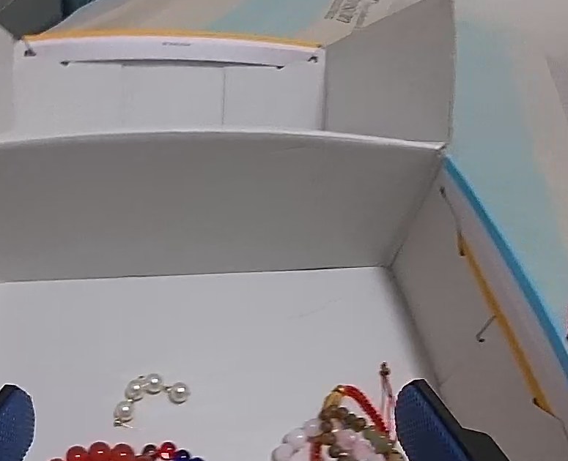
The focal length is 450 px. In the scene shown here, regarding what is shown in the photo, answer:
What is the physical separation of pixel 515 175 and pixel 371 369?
0.415 metres

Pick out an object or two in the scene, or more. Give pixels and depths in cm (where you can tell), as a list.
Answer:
- open white box (187, 205): 27.9 cm
- short pearl string (153, 383)

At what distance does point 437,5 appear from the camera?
0.296m

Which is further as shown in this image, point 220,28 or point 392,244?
point 220,28

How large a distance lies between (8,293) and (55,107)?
0.227 m

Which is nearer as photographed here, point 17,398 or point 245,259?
point 17,398

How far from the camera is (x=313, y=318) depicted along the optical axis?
0.319 m

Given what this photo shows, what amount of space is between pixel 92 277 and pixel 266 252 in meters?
0.127

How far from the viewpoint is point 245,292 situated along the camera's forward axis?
0.323 meters

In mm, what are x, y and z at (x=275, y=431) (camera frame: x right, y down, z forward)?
(-3, 120, 252)

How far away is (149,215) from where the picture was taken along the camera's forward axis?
0.905 ft

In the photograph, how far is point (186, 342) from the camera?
28.3 cm

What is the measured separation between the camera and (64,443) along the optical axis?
21.5 cm

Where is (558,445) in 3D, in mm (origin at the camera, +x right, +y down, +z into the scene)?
(150, 106, 186)

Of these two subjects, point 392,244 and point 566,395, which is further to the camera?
point 392,244

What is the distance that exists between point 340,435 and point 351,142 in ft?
0.584

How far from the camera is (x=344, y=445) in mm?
248

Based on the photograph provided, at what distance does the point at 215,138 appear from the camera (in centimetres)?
25.1
